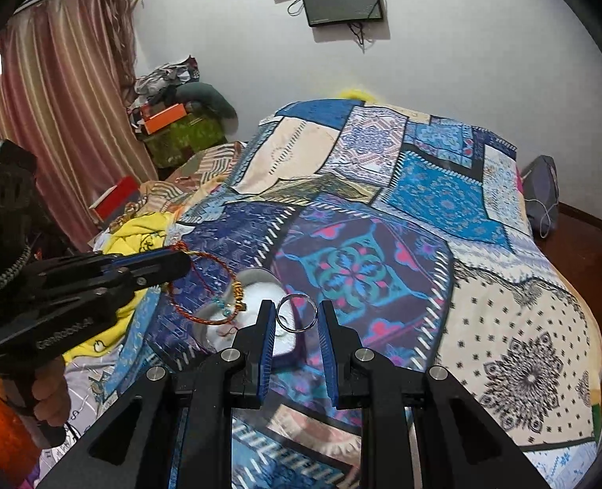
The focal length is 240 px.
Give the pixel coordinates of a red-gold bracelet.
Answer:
(206,288)

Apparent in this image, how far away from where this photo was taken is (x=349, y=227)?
286 mm

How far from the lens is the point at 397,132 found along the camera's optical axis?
0.557 metres

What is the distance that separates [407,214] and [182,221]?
416 mm

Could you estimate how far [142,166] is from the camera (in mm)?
1517

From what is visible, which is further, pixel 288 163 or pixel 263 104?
pixel 263 104

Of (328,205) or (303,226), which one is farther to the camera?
(328,205)

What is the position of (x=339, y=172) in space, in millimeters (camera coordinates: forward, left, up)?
(506, -84, 155)

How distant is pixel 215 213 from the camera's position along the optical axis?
1.342 feet

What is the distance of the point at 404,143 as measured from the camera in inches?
20.99

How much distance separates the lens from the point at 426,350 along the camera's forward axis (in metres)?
0.190

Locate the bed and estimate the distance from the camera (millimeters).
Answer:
[498, 296], 195 millimeters

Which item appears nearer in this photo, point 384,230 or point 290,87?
point 384,230

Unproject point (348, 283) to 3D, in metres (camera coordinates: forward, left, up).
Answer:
(0.239, -0.048, -0.039)

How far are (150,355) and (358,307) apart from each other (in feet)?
0.763

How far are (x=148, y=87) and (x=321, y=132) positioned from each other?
149.8 centimetres

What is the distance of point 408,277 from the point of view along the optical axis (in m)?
0.234

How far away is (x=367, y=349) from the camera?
81 millimetres

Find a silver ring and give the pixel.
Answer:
[297, 313]

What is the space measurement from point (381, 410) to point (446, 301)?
0.644ft
